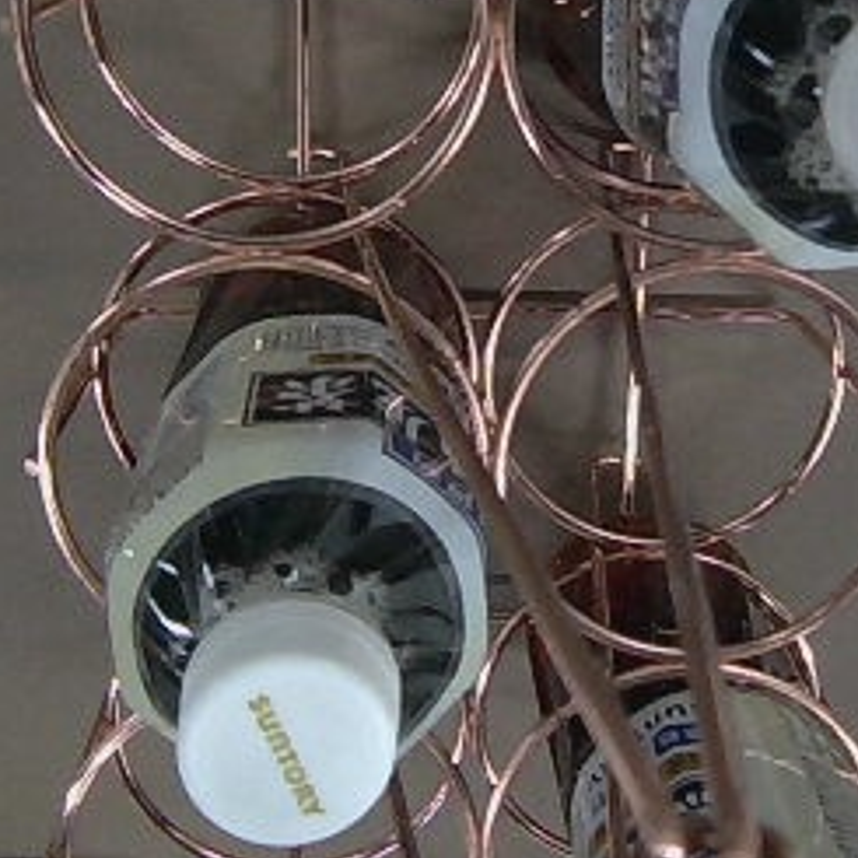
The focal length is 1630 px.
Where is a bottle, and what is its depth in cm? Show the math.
Location: (320, 555)
Edge pixels: (127, 512), (486, 621)
Apparent size = √((486 − 127)² + (621 − 512)²) = 375 px
True size ≈ 6.4 cm
Distance = focal length × true size / apparent size = 1630 × 6.4 / 375 = 27.8 cm
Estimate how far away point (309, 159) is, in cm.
41.6
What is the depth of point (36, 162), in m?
0.415
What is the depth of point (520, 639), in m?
0.467
